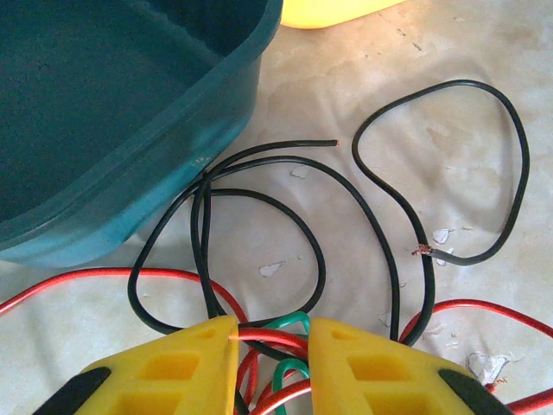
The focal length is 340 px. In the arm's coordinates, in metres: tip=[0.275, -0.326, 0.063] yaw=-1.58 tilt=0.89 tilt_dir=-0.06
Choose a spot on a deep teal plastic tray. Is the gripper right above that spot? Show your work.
Deep teal plastic tray: pixel (104, 130)
Going straight down, the gripper lands at: (272, 336)
Gap right in the image ≈ -0.083 m
Gap up in the image ≈ 0.099 m
Image right, in the arm's axes = (cos(yaw), sin(yaw)) = (cos(-1.58), sin(-1.58)) = (-0.009, -1.000)
Image up, in the arm's axes = (-sin(yaw), cos(yaw)) = (1.000, -0.009)
Move = gap right × image right + gap up × image up = -0.083 × (-0.009, -1.000) + 0.099 × (1.000, -0.009) = (0.100, 0.082) m
Target = tip + move = (0.275, -0.326) + (0.100, 0.082) = (0.375, -0.244) m
Length of the move = √(0.100² + 0.082²) = 0.129 m
Lined up (within 0.02 m)? 0.129 ≥ 0.02, so no
